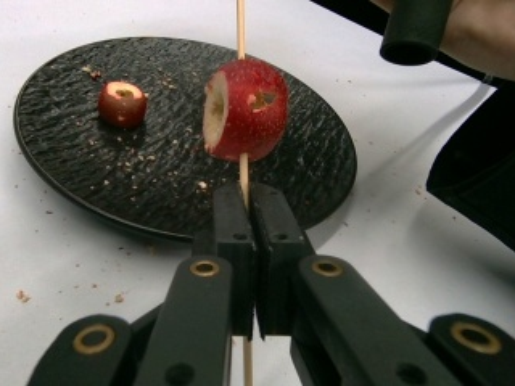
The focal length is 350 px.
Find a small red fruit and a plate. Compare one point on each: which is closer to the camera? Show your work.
Small red fruit: at (245, 90), depth ~ 8.4 cm
Plate: at (139, 174), depth ~ 18.7 cm
Comparison: 8.4 < 18.7
Closer: small red fruit
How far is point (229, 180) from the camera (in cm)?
20.1
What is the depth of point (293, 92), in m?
0.273
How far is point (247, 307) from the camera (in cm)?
7.6
